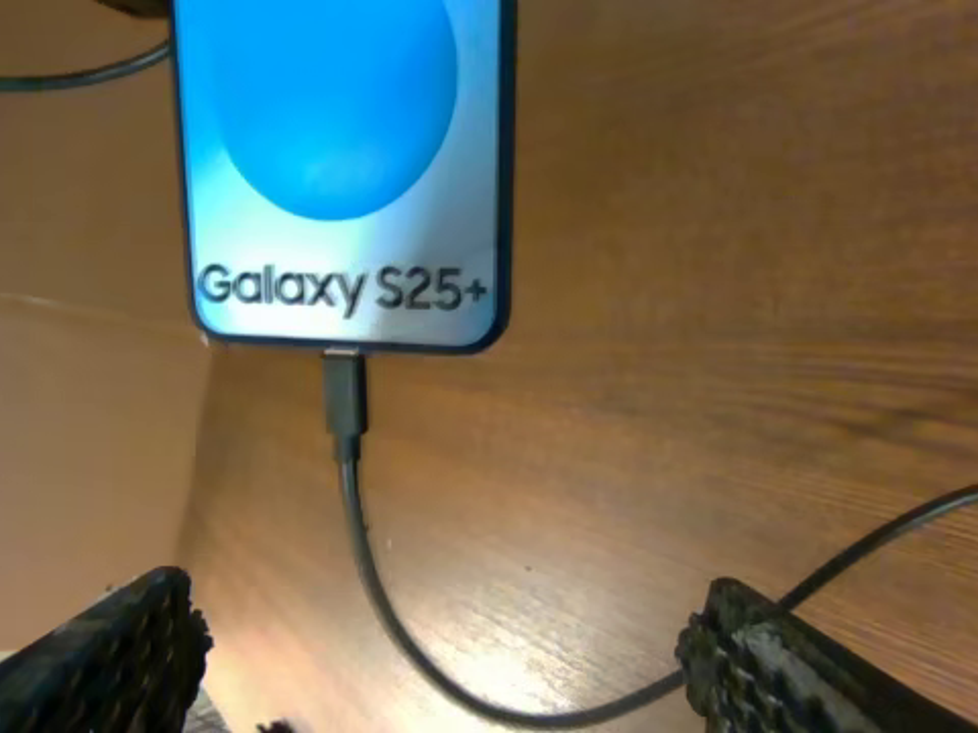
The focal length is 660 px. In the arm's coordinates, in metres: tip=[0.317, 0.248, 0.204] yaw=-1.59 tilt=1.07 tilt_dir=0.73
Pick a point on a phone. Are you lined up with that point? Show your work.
Phone: at (345, 94)
Spot straight below the gripper: (943, 572)
Error right in the picture ≈ -0.023 m
Error up in the picture ≈ 0.096 m
Picture right, in the arm's axes = (cos(yaw), sin(yaw)) = (cos(-1.59), sin(-1.59)) = (-0.019, -1.000)
Picture up, in the arm's axes = (-sin(yaw), cos(yaw)) = (1.000, -0.019)
Move = error right * picture right + error up * picture up = -0.023 * (-0.019, -1.000) + 0.096 * (1.000, -0.019) = (0.096, 0.021) m
New position = tip + move = (0.317, 0.248) + (0.096, 0.021) = (0.413, 0.269) m
Length of the move = sqrt(0.096^2 + 0.021^2) = 0.098 m
Lined up (within 0.02 m)? 0.098 >= 0.02, so no
